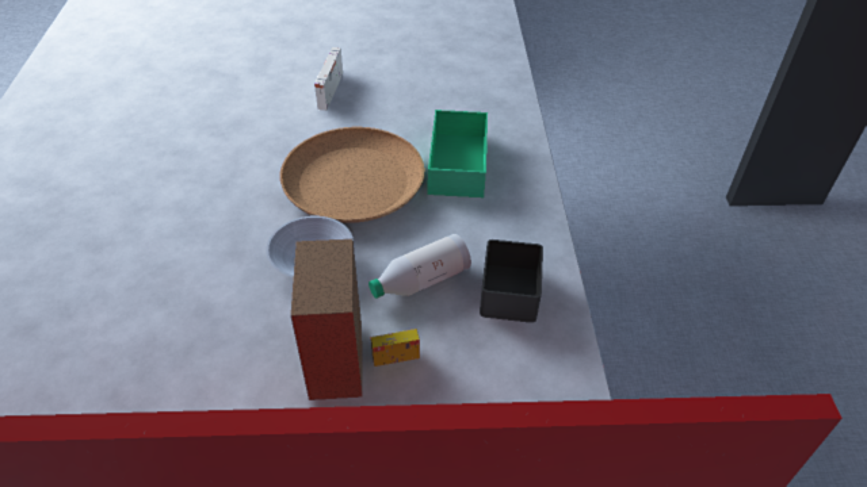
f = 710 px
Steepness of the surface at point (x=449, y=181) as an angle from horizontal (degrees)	90 deg
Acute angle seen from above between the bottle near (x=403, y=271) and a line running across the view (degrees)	31 deg
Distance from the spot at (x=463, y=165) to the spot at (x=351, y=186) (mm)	227 millimeters
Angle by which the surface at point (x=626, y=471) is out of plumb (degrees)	0 deg
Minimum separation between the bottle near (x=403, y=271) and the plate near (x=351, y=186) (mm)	111 millimeters
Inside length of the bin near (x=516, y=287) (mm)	109 millimeters
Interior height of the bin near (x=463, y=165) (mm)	59 millimeters
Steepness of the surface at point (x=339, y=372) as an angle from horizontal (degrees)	90 deg
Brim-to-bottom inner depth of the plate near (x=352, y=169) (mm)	28 millimeters
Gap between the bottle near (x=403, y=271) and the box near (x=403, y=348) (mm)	88 millimeters
